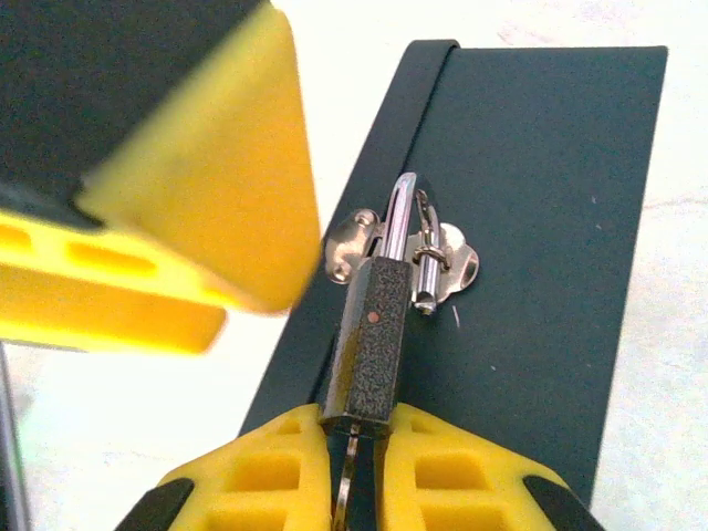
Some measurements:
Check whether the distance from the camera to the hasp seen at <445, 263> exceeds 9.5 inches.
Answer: No
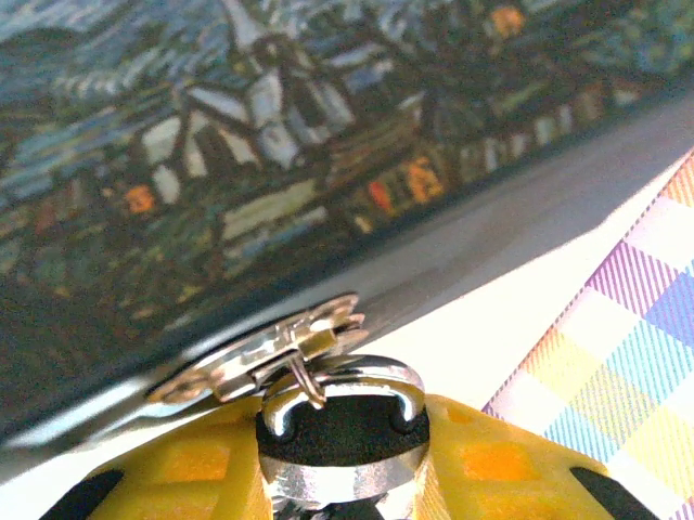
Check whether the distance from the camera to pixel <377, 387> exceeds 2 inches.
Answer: Yes
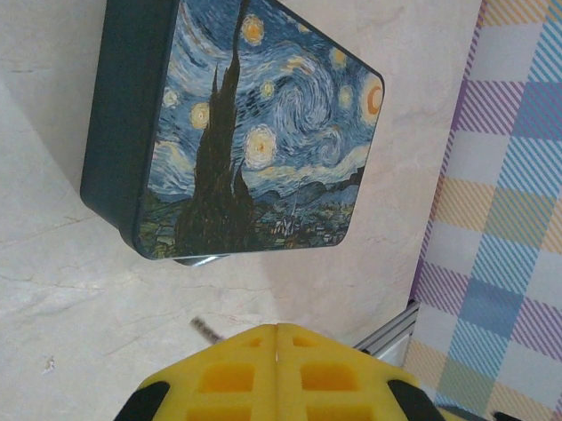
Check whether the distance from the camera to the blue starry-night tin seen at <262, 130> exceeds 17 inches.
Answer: No
